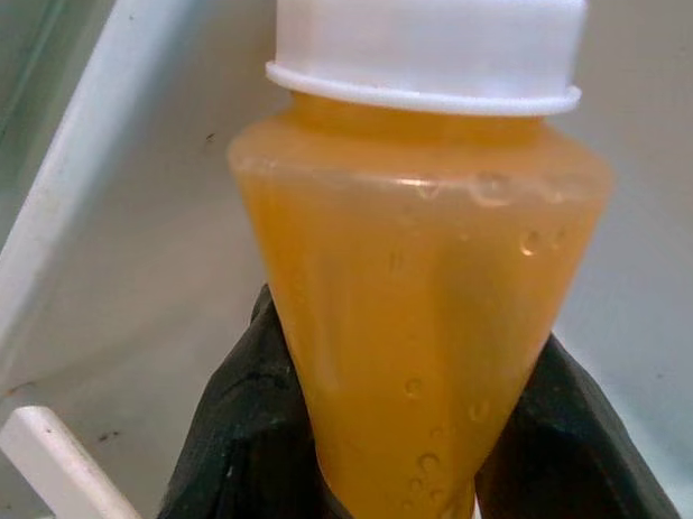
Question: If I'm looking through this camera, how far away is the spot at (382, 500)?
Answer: 6.1 centimeters

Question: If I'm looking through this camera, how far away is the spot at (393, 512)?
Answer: 6.1 centimeters

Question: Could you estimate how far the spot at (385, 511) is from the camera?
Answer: 6.1 centimeters

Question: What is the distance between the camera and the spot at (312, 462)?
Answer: 6.1 centimeters

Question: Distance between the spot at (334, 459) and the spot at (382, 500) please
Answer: 0.9 centimeters

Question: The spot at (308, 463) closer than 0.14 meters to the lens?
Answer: yep

